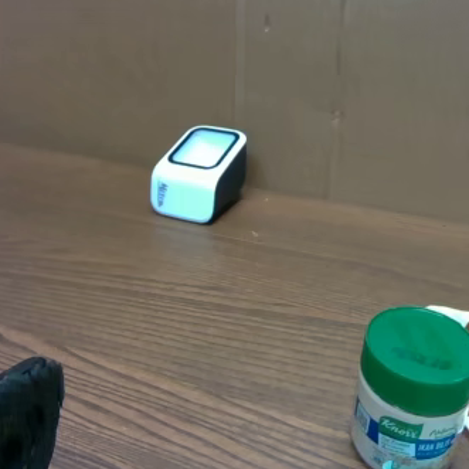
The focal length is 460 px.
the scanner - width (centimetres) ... 11
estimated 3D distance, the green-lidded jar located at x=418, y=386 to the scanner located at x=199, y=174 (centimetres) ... 39
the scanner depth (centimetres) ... 55
